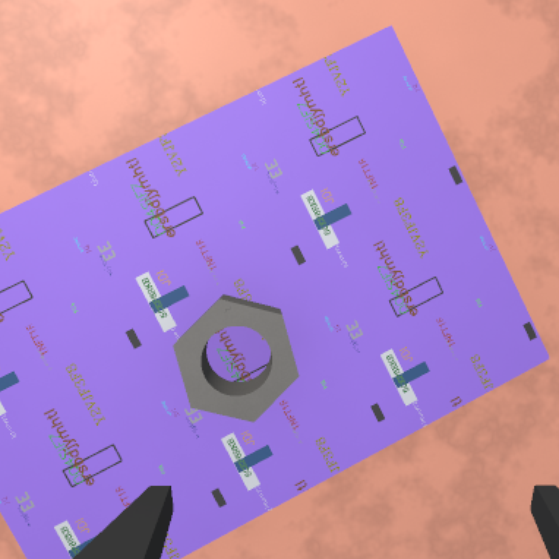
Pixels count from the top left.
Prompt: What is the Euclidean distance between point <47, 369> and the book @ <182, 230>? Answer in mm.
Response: Roughly 71 mm in a straight line.

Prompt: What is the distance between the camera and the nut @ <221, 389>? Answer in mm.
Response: 202 mm.

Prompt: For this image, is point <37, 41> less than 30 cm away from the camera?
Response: Yes

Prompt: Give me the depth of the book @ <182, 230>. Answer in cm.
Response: Somewhere near 21.5 cm.

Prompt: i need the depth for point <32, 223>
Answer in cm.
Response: Roughly 21.3 cm from the viewpoint.

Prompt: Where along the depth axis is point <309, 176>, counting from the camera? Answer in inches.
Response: Roughly 8.5 in from the viewpoint.

